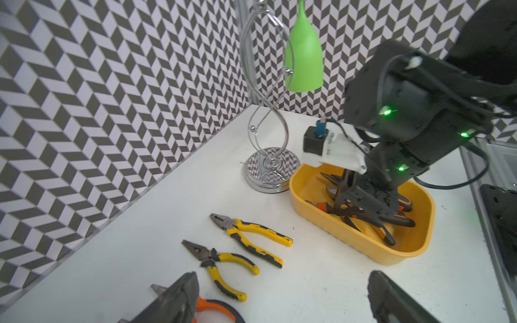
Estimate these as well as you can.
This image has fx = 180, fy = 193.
fingertip plane to the big yellow pliers at (232, 225) - 8.3 in
required lateral move for the big yellow pliers at (232, 225) - Left
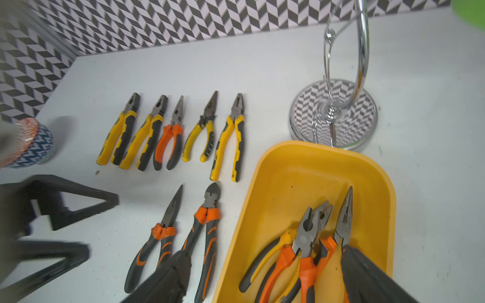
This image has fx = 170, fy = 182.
fingertip plane to the orange-handled pliers at (172, 130) - 10.9 in
required lateral move for the orange-handled pliers at (172, 130) - Left
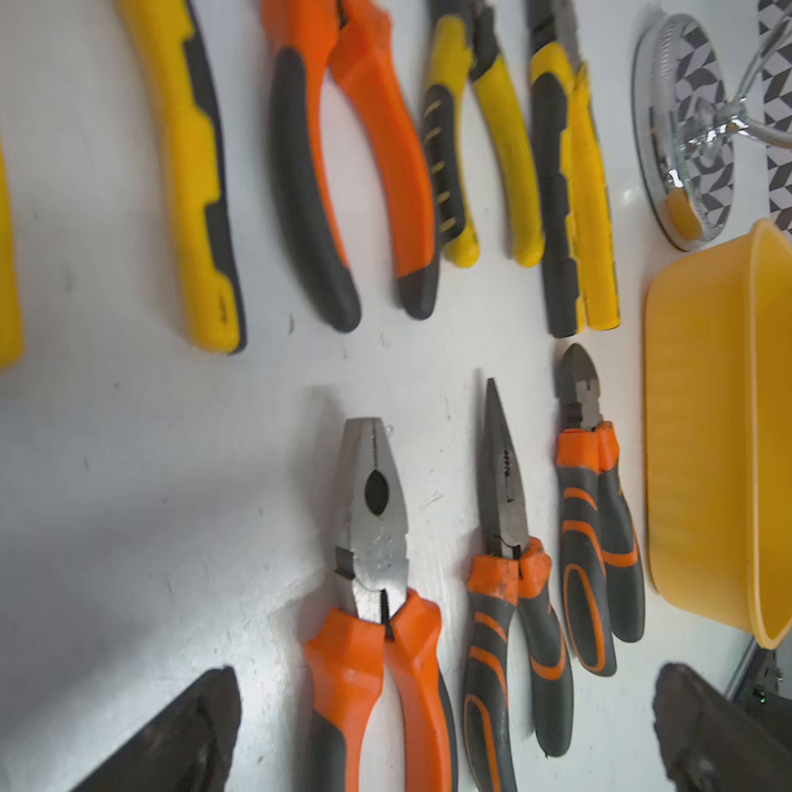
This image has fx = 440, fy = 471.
fingertip plane to the orange-handled pliers at (336, 34) - 4.0 in
required lateral move for the orange-handled pliers at (336, 34) - Left
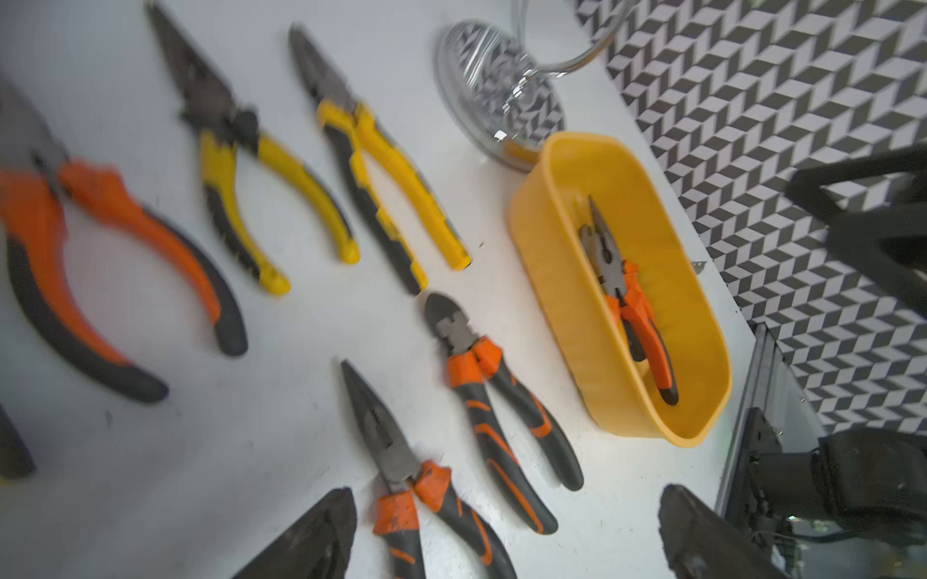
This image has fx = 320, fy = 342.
fingertip plane to the orange-handled pliers at (629, 304) - 8.2 in
required lateral move for the big yellow pliers at (227, 127) - Left
